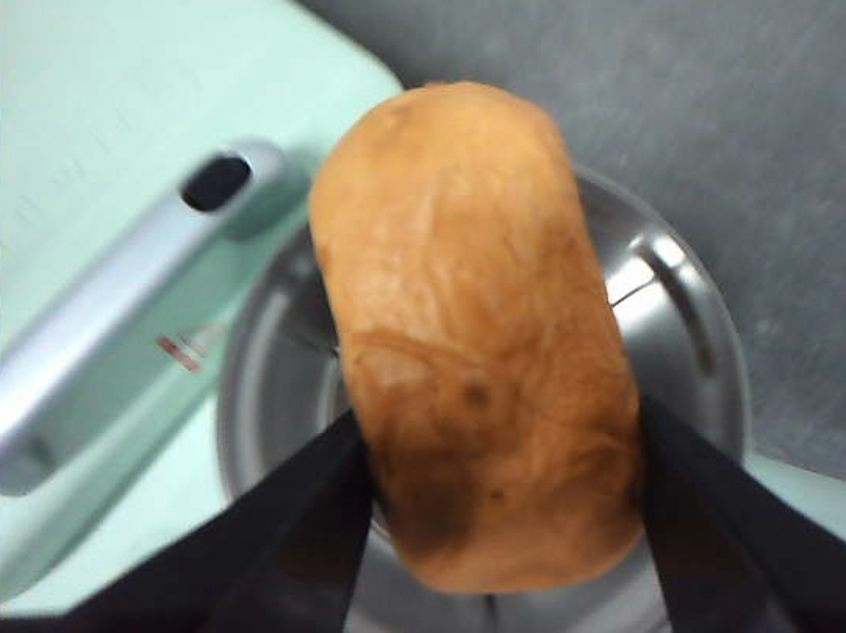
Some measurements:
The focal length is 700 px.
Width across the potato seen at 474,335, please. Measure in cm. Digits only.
4.5

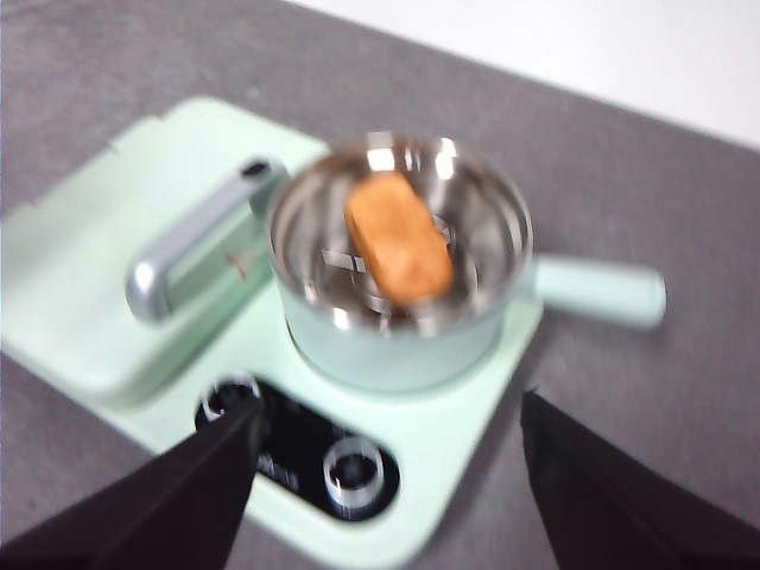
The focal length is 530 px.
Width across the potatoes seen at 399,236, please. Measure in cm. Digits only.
4.9

